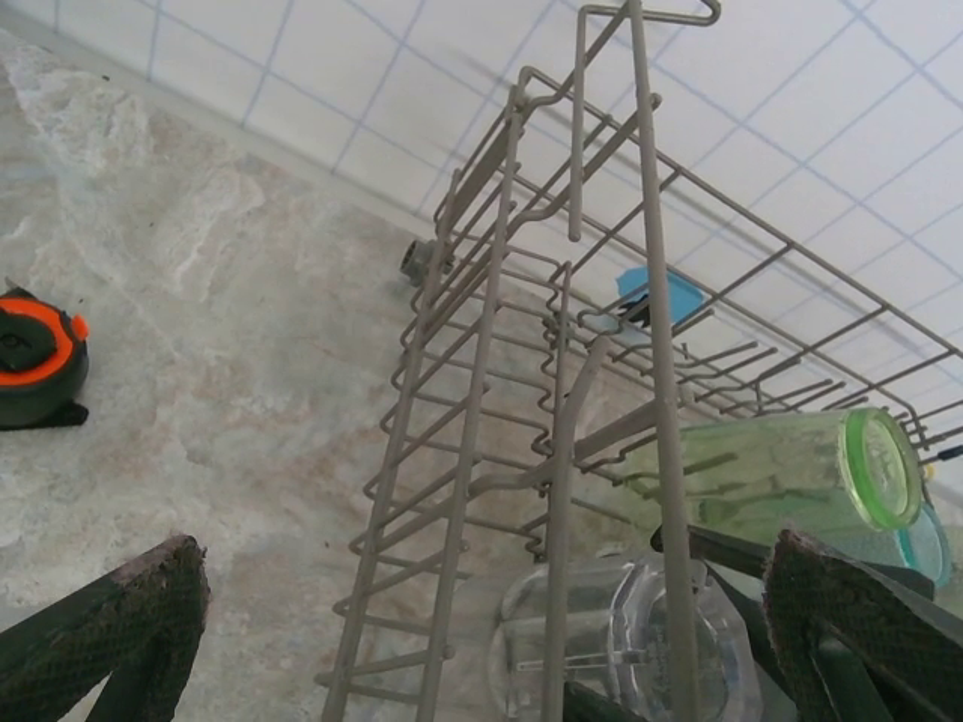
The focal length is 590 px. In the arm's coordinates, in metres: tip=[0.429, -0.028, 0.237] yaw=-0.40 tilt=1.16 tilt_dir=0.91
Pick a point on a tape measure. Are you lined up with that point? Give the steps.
Tape measure: at (45, 361)
Spot straight below the gripper: (223, 692)
Offset right in the picture ≈ -0.109 m
Offset up in the picture ≈ 0.120 m
Picture right, in the arm's axes = (cos(yaw), sin(yaw)) = (cos(-0.40), sin(-0.40)) = (0.921, -0.389)
Picture up, in the arm's axes = (-sin(yaw), cos(yaw)) = (0.389, 0.921)
Move = offset right × picture right + offset up × picture up = -0.109 × (0.921, -0.389) + 0.120 × (0.389, 0.921) = (-0.054, 0.153) m
Target = tip + move = (0.429, -0.028) + (-0.054, 0.153) = (0.375, 0.125) m
Length of the move = √((-0.054)² + 0.153²) = 0.162 m
Lined up (within 0.02 m)? 0.162 ≥ 0.02, so no
